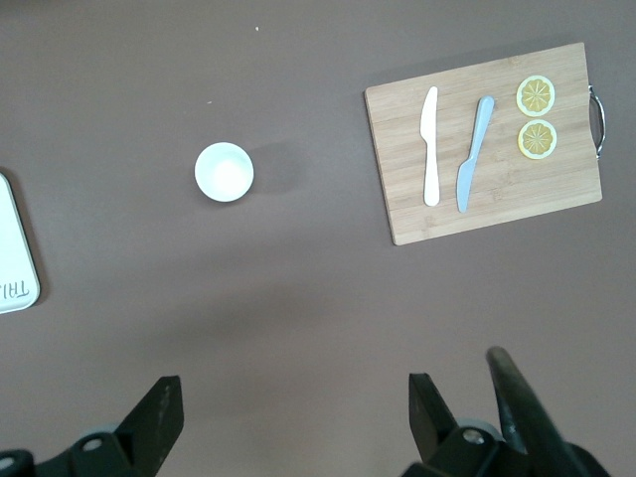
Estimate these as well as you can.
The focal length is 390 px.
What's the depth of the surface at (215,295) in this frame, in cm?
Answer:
approx. 60.2 cm
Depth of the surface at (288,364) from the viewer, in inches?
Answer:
approx. 24.3 in
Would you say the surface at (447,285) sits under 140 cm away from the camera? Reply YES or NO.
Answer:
YES
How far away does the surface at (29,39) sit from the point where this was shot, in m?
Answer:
approx. 0.550 m
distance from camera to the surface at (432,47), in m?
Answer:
approx. 0.564 m
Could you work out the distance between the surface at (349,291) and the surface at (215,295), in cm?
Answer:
approx. 21.0 cm
